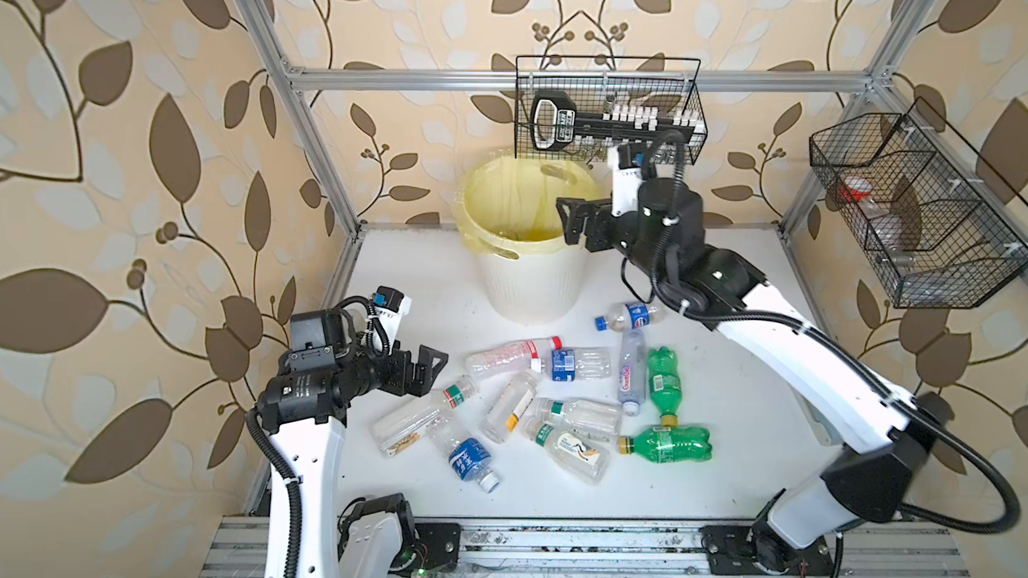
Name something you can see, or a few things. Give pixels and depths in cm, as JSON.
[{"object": "red cap item in basket", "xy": [857, 188], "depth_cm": 81.7}, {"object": "clear bottle green neck band", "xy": [595, 422], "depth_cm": 87.7}]
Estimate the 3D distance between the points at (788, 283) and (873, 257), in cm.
37.0
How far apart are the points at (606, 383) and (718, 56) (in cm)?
68.8
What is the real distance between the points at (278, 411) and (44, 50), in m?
0.481
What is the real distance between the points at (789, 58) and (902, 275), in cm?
50.9
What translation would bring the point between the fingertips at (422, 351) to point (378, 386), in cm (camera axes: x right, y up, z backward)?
-3.1, -2.8, 11.2
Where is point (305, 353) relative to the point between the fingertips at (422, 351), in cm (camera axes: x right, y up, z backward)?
-8.5, 3.3, 20.2
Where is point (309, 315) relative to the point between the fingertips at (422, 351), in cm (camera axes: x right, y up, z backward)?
-8.1, 7.8, 19.9
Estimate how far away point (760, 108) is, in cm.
99.8
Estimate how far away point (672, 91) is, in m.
0.929
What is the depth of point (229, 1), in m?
0.800
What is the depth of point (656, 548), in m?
0.760
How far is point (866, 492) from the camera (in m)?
0.445
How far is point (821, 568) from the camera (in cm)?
73.1
